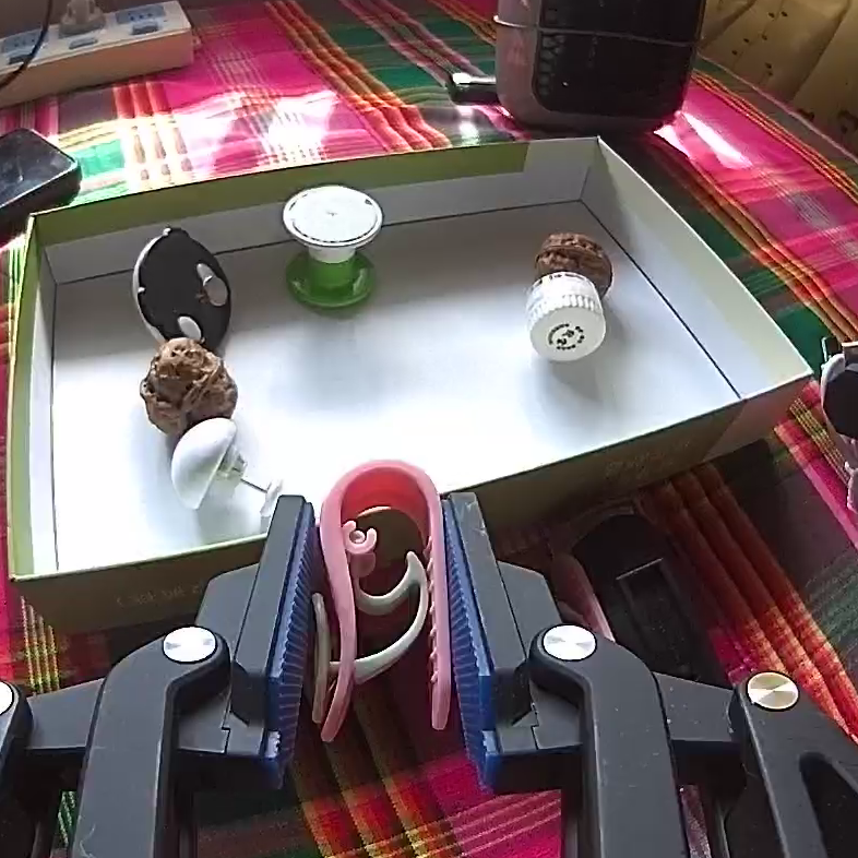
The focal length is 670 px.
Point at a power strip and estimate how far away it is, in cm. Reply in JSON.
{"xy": [140, 37], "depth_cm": 37.5}
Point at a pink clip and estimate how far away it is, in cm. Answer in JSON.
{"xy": [376, 486], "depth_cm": 11.6}
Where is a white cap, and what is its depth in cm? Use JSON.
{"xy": [564, 308], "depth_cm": 21.7}
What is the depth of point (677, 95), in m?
0.338
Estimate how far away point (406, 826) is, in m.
0.130
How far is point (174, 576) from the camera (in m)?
0.144
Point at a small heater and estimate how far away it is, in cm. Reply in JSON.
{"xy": [600, 8], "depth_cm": 30.2}
